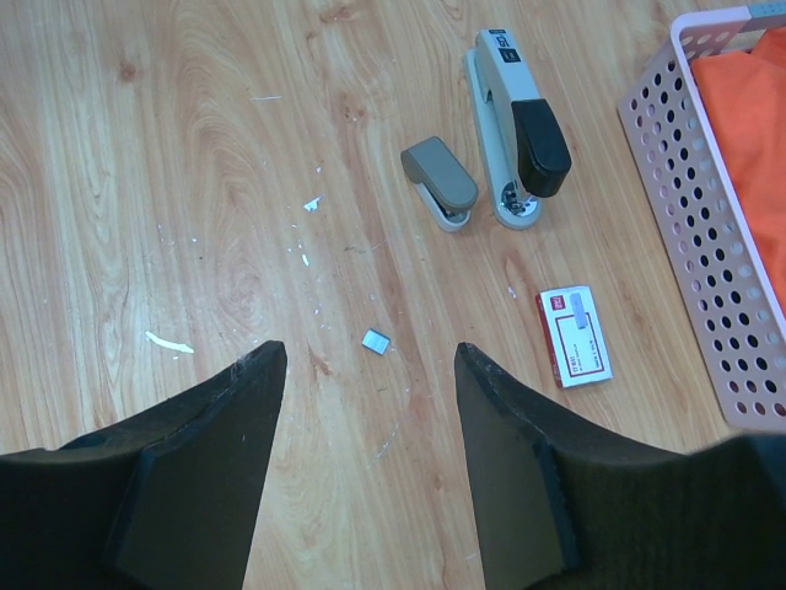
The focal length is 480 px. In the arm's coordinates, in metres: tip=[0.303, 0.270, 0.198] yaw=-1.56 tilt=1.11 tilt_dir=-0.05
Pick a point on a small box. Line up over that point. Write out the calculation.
Small box: at (569, 314)
Spot straight below the gripper: (342, 384)
Offset right in the image ≈ 0.159 m
Offset up in the image ≈ 0.050 m
Image right, in the arm's axes = (cos(yaw), sin(yaw)) = (cos(-1.56), sin(-1.56)) = (0.011, -1.000)
Image up, in the arm's axes = (-sin(yaw), cos(yaw)) = (1.000, 0.011)
Move = offset right * image right + offset up * image up = 0.159 * (0.011, -1.000) + 0.050 * (1.000, 0.011) = (0.052, -0.158) m
Target = tip + move = (0.303, 0.270) + (0.052, -0.158) = (0.355, 0.112) m
Length of the move = sqrt(0.052^2 + (-0.158)^2) = 0.166 m
Lined up to begin with (within 0.02 m)? 0.166 >= 0.02, so no
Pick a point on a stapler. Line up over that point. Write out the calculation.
Stapler: at (520, 135)
Spot straight below the gripper: (342, 384)
Offset right in the image ≈ 0.110 m
Offset up in the image ≈ 0.161 m
Image right, in the arm's axes = (cos(yaw), sin(yaw)) = (cos(-1.56), sin(-1.56)) = (0.011, -1.000)
Image up, in the arm's axes = (-sin(yaw), cos(yaw)) = (1.000, 0.011)
Move = offset right * image right + offset up * image up = 0.110 * (0.011, -1.000) + 0.161 * (1.000, 0.011) = (0.162, -0.108) m
Target = tip + move = (0.303, 0.270) + (0.162, -0.108) = (0.465, 0.162) m
Length of the move = sqrt(0.162^2 + (-0.108)^2) = 0.195 m
Lined up to begin with (within 0.02 m)? 0.195 >= 0.02, so no
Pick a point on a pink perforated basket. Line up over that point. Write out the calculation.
Pink perforated basket: at (735, 312)
Spot straight below the gripper: (342, 384)
Offset right in the image ≈ 0.256 m
Offset up in the image ≈ 0.047 m
Image right, in the arm's axes = (cos(yaw), sin(yaw)) = (cos(-1.56), sin(-1.56)) = (0.011, -1.000)
Image up, in the arm's axes = (-sin(yaw), cos(yaw)) = (1.000, 0.011)
Move = offset right * image right + offset up * image up = 0.256 * (0.011, -1.000) + 0.047 * (1.000, 0.011) = (0.050, -0.255) m
Target = tip + move = (0.303, 0.270) + (0.050, -0.255) = (0.353, 0.015) m
Length of the move = sqrt(0.050^2 + (-0.255)^2) = 0.260 m
Lined up to begin with (within 0.02 m)? 0.260 >= 0.02, so no
